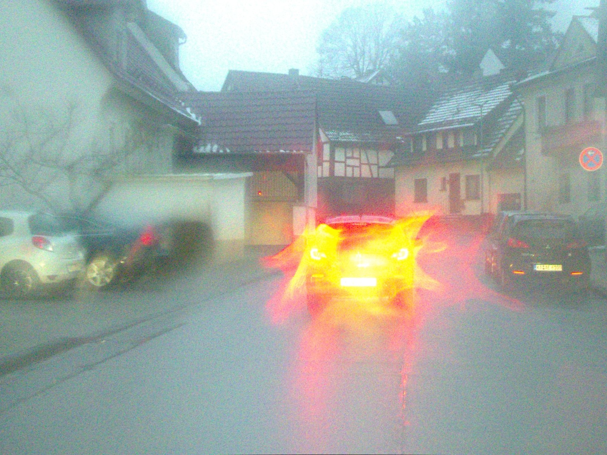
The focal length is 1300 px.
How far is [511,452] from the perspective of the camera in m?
8.37

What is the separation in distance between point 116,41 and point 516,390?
2625cm

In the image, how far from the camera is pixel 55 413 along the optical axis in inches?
378

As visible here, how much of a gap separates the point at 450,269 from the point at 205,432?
10123mm

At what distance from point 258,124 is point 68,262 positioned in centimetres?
2609

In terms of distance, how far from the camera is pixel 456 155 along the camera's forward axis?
74217mm

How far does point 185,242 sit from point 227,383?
1741 cm

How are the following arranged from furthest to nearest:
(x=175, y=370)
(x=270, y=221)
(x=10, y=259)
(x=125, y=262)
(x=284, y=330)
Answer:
(x=270, y=221)
(x=125, y=262)
(x=10, y=259)
(x=284, y=330)
(x=175, y=370)

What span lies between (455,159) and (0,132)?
43990 millimetres

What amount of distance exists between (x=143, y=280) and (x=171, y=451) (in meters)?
15.7

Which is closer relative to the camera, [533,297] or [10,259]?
[10,259]

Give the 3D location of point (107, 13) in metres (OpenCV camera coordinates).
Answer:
(-5.35, -5.83, 35.66)

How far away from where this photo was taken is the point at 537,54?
33.0m

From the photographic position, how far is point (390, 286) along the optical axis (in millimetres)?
18650

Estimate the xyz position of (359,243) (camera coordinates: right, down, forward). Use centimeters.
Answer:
(81, 23, 1867)

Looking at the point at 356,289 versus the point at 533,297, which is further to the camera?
the point at 533,297

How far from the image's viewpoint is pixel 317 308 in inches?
734

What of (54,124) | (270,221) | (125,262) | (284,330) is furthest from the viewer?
(270,221)

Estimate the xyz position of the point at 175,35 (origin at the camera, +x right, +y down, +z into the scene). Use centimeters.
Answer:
(-513, -762, 5197)

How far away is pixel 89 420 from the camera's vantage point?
929 centimetres

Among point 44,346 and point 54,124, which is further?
point 54,124

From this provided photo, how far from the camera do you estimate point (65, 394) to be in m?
10.7

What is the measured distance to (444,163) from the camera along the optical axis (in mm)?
75352
